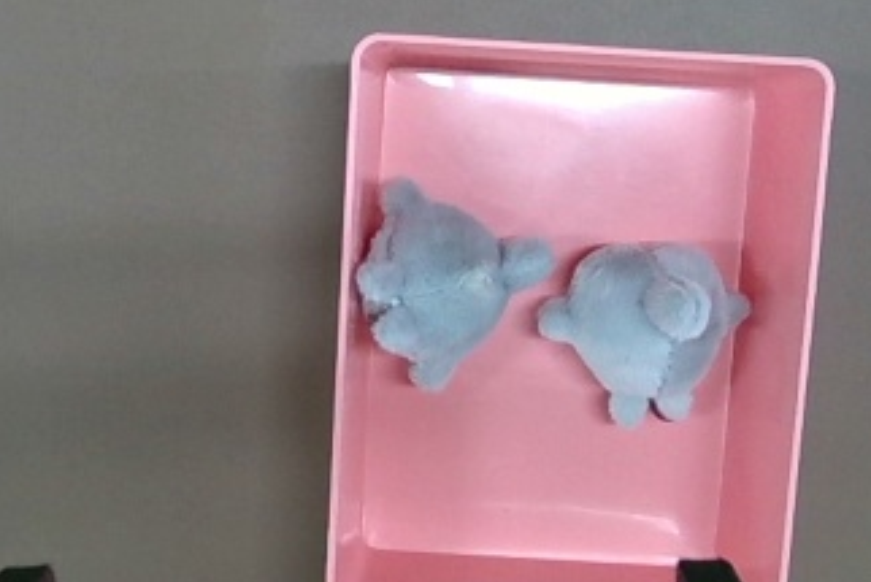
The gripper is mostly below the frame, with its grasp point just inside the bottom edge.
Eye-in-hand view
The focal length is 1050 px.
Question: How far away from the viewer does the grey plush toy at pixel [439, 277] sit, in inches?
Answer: 22 in

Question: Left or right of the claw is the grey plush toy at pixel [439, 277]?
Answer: right

